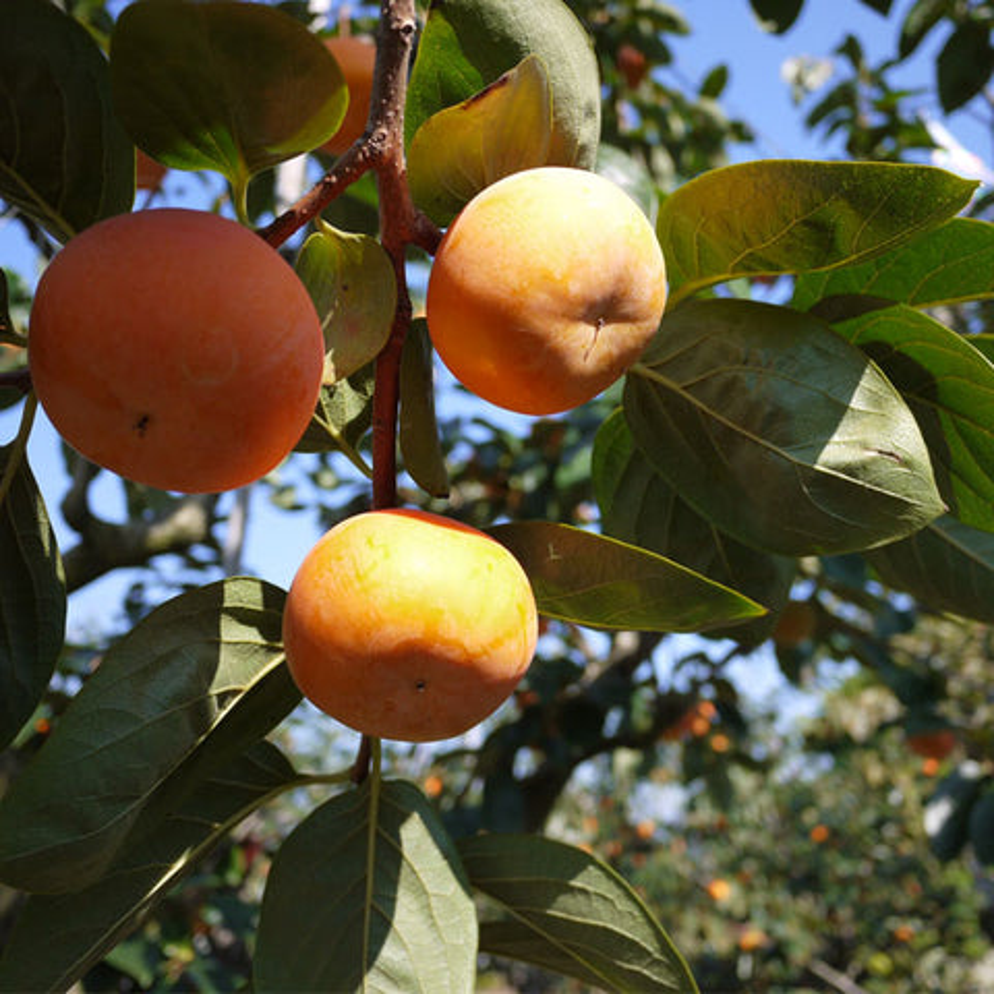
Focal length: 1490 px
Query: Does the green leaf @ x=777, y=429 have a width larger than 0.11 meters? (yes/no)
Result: no
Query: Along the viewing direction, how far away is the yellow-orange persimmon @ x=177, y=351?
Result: 0.342 meters
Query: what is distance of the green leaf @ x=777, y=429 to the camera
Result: 0.427 meters
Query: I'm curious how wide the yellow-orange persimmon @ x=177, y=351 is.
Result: 0.070 meters
